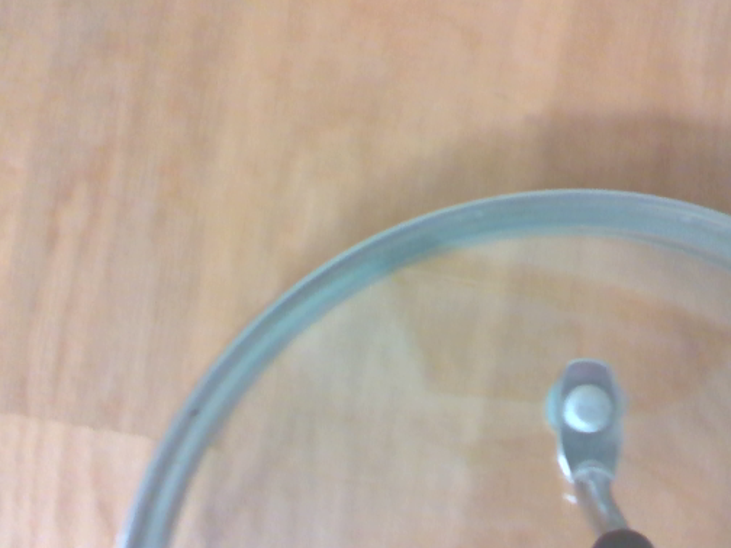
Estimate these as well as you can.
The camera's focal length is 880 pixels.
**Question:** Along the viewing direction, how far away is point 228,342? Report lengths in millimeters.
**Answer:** About 186 mm from the camera.

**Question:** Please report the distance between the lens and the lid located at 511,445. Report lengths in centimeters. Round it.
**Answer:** Estimated at 18 cm.

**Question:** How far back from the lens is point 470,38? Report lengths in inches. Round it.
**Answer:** Depth: 7 in.

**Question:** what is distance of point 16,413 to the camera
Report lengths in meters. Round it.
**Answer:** I'd estimate 0.19 m.

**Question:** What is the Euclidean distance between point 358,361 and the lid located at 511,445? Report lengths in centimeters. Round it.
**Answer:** Just about 4 cm.

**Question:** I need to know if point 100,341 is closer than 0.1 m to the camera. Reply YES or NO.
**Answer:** NO

